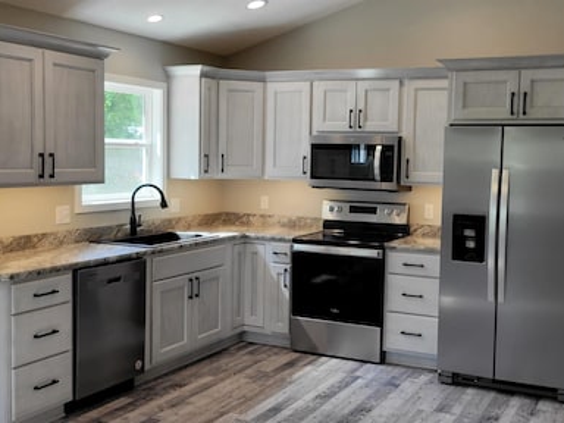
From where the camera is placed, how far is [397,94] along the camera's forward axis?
483 cm

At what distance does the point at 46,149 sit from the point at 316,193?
7.72ft

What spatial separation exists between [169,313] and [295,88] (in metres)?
1.94

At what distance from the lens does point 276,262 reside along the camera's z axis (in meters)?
5.05

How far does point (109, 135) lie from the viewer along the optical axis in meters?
4.82

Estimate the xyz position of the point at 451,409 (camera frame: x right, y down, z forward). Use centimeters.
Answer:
(99, 115, 391)

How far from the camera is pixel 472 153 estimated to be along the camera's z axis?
411cm

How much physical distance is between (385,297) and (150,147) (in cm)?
209

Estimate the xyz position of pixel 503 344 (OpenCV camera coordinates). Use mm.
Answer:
(1366, 822, 4124)

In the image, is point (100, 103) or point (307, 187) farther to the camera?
point (307, 187)

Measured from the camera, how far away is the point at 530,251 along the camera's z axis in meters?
3.99

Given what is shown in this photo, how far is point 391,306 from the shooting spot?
4.65 metres

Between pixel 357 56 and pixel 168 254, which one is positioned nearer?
pixel 168 254

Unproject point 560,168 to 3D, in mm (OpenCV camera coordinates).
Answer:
(1625, -253, 3876)

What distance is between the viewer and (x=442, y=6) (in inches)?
197

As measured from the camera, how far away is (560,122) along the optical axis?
3.90 metres

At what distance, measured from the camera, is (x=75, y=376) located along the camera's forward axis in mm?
3747

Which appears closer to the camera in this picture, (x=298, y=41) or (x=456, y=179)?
(x=456, y=179)

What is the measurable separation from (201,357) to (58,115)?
198 centimetres

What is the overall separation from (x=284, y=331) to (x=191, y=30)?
2323mm

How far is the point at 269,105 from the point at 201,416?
2500 mm
